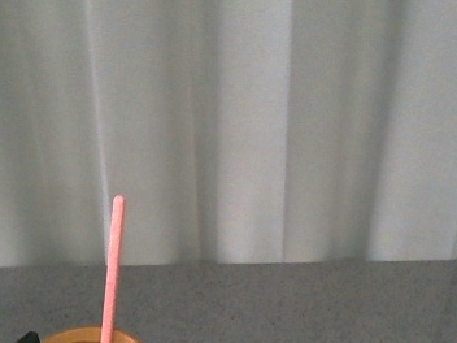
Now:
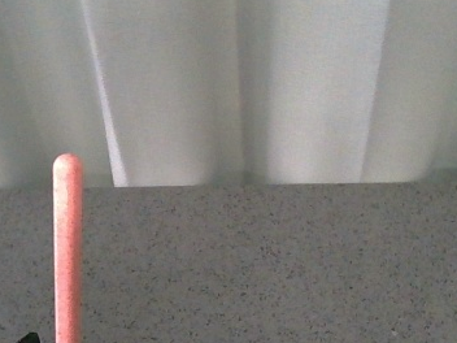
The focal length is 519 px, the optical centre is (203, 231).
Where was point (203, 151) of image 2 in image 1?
[172, 239]
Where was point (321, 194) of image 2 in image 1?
[255, 269]
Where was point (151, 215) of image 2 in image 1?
[134, 282]
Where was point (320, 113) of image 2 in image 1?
[251, 213]
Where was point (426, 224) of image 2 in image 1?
[325, 286]
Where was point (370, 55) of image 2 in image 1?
[280, 175]
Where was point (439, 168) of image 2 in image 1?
[337, 254]
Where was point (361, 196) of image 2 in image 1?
[283, 270]
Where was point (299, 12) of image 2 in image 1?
[235, 148]
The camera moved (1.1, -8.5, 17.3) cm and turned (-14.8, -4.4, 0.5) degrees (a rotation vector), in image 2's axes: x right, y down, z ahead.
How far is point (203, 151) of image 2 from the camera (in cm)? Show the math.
Match in image 1: (172, 239)
Lens distortion: small
With the camera's turn undone = (172, 239) rotated by (14.8, 4.4, -0.5) degrees = (211, 103)
Disparity in y = 103 − 151 = -48 px
Pixels from centre = 103 − 231 = -128 px
Depth = (focal length × move down − pixels from centre × move ahead) ÷ disparity = (519 × (-8.5) − (-128) × 17.3) ÷ (-48) = (-4411.5 − (-2214.4)) ÷ (-48) = -2197.1 ÷ (-48) = 45.8 cm
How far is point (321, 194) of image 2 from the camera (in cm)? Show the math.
Match in image 1: (255, 269)
Lens distortion: small
With the camera's turn undone = (255, 269) rotated by (14.8, 4.4, -0.5) degrees = (297, 133)
Disparity in y = 133 − 194 = -61 px
Pixels from centre = 133 − 231 = -98 px
Depth = (focal length × move down − pixels from centre × move ahead) ÷ disparity = (519 × (-8.5) − (-98) × 17.3) ÷ (-61) = (-4411.5 − (-1695.4)) ÷ (-61) = -2716.1 ÷ (-61) = 44.5 cm
